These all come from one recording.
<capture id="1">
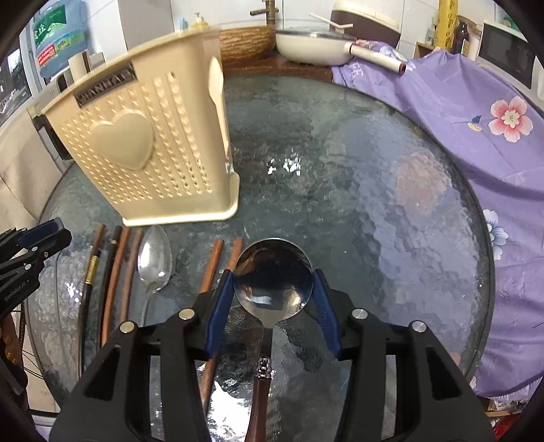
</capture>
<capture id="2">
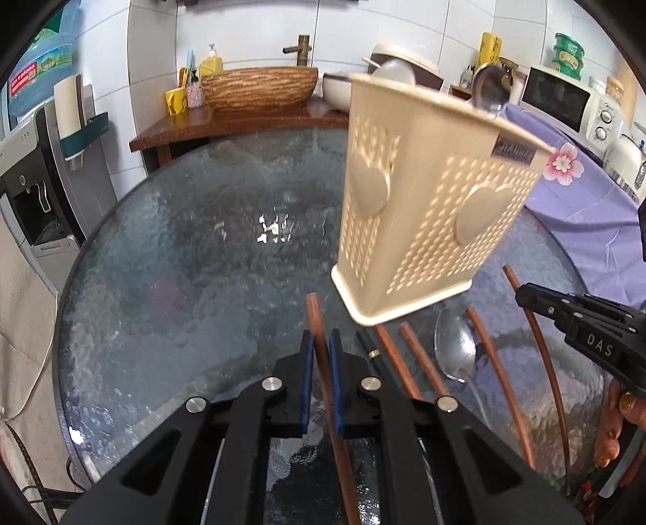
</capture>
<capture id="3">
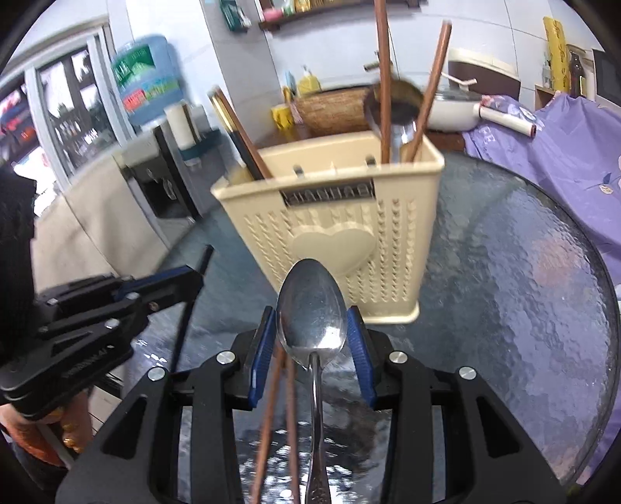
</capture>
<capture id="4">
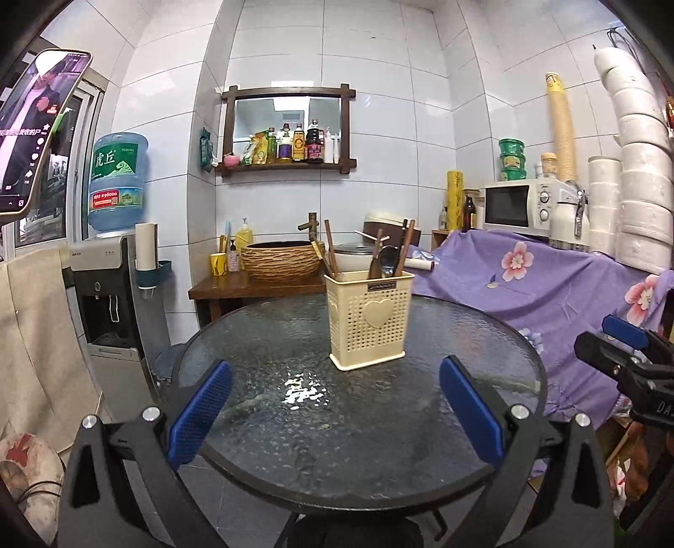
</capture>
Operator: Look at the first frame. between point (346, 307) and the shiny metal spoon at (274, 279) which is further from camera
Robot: The shiny metal spoon at (274, 279).
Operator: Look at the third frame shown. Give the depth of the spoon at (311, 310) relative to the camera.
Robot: 11.7 centimetres.
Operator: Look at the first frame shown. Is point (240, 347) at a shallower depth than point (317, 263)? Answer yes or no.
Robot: Yes.
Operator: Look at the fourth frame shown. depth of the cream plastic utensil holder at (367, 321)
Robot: 41.8 centimetres.
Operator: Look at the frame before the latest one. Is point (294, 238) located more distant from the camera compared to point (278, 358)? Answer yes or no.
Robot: No.
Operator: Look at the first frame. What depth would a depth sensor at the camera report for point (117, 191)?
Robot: 15.4 centimetres.
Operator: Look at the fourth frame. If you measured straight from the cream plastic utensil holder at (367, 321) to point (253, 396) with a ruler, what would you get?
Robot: 21.9 centimetres.
